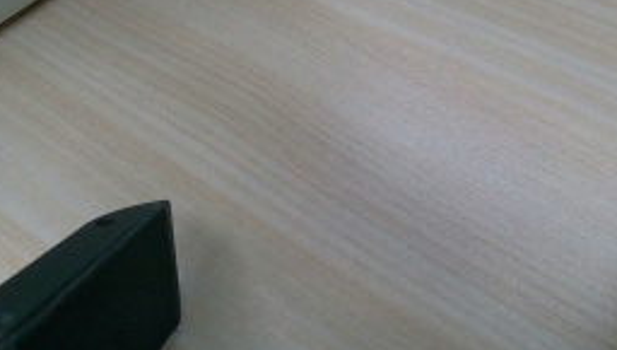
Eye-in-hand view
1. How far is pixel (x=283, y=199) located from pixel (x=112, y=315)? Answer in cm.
4.7
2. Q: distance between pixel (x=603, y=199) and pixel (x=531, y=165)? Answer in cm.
1.6
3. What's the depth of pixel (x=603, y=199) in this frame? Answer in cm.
10.2
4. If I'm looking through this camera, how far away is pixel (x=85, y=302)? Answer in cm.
6.5
